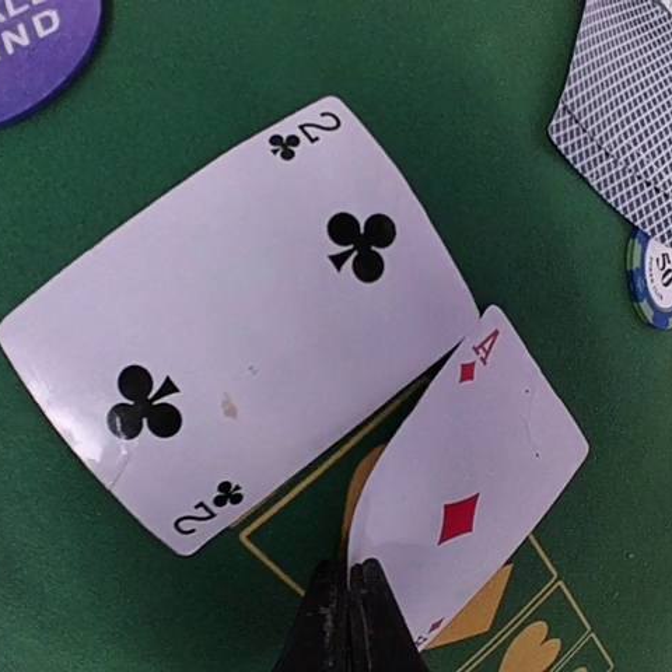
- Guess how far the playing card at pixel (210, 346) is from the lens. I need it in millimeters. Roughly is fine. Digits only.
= 88
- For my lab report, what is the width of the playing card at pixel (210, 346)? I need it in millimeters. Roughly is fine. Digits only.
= 60
